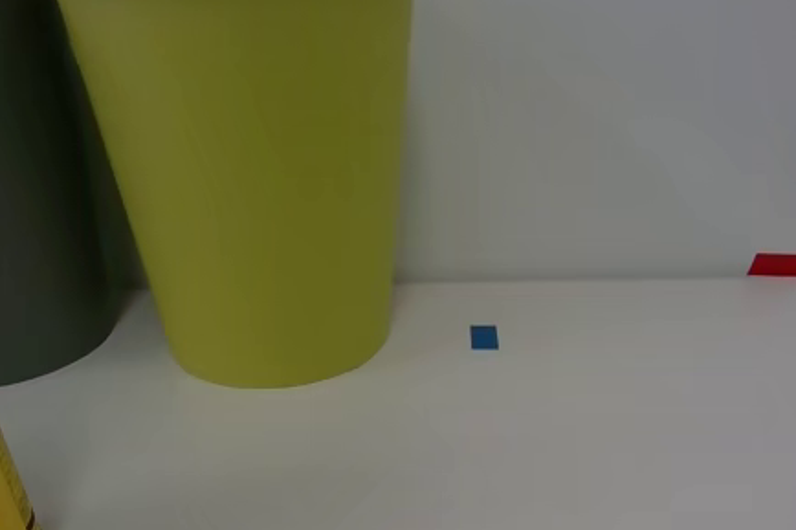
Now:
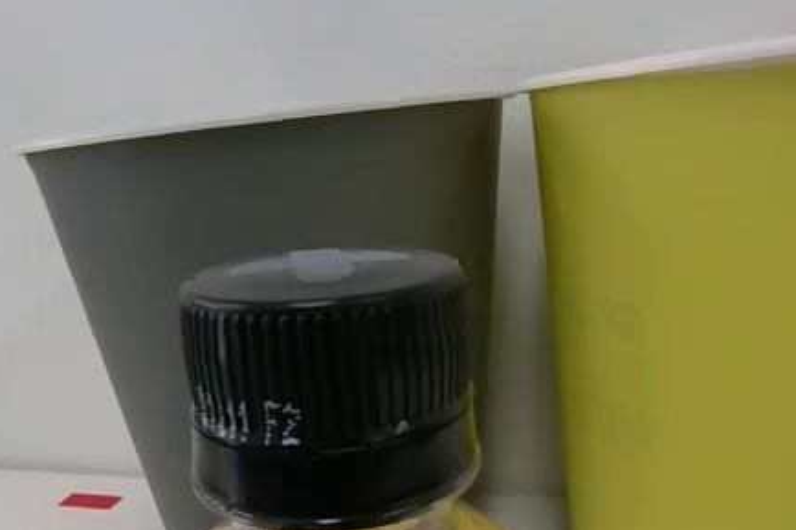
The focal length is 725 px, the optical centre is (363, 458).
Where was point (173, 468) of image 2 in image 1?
out of view
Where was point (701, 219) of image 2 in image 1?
[127, 74]
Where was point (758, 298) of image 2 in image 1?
[166, 121]
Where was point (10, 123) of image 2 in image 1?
out of view
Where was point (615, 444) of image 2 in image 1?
[140, 222]
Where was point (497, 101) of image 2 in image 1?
out of view
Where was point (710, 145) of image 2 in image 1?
[117, 30]
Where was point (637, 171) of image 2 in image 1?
[94, 43]
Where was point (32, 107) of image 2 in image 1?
out of view
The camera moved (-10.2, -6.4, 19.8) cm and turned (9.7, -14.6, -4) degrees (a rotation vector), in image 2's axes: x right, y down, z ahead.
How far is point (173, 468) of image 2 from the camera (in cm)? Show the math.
Match in image 1: out of view, so can't triangulate
Estimated depth ≈ 30.4 cm
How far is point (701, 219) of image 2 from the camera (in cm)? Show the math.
Match in image 1: (127, 74)
Lens distortion: small
With the camera's turn undone = (127, 74) rotated by (-9.7, 14.6, 4) degrees = (349, 225)
Parallax in x = 349 - 701 = -352 px
Pixels from centre = 349 - 363 = -14 px
Depth = (focal length * move right - pixels from centre * move ahead) / parallax = (725 * (-10.2) - (-14) * 19.8) / (-352) = (-7395 - (-277.2)) / (-352) = -7117.8 / (-352) = 20.2 cm
